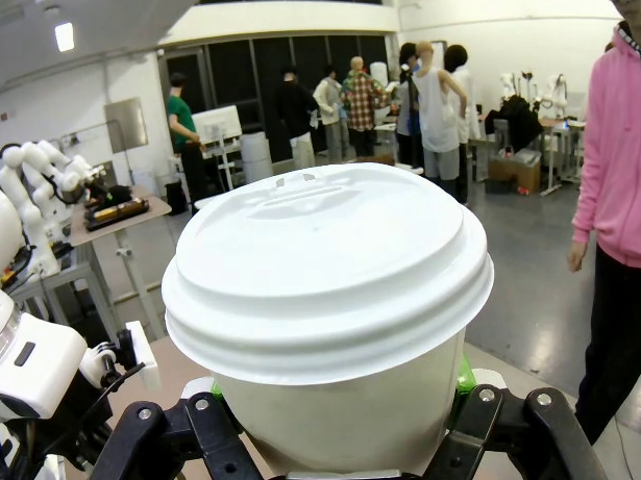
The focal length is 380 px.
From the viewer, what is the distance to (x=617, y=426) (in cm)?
113.2

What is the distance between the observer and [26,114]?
444.8 centimetres

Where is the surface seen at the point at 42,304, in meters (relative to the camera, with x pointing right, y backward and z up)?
(-1.863, -2.034, -0.426)

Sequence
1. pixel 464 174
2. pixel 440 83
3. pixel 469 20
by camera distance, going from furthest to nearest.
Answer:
pixel 469 20, pixel 464 174, pixel 440 83

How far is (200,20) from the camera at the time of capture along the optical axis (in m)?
5.43

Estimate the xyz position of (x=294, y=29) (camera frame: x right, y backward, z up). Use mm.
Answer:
(-491, -6386, 3959)

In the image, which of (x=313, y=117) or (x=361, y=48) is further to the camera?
(x=361, y=48)

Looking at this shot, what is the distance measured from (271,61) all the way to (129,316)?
5.58 meters

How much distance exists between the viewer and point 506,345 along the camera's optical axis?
188.2 centimetres

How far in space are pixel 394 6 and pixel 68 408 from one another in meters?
9.06

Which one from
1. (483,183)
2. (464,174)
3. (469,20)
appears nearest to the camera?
(464,174)

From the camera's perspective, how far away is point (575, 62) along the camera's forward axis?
4485 millimetres

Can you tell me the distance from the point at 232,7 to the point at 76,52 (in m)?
2.81

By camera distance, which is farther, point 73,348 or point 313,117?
point 313,117

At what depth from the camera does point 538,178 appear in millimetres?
4032

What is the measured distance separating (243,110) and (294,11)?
7.131 ft

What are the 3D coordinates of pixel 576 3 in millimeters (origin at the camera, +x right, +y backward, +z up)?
(3976, -4070, 3697)

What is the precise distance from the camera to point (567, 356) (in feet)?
5.51

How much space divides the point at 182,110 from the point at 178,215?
1514mm

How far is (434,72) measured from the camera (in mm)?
2770

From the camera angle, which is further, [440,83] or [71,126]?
[71,126]

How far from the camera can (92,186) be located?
1879 mm

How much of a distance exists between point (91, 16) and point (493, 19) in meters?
6.22
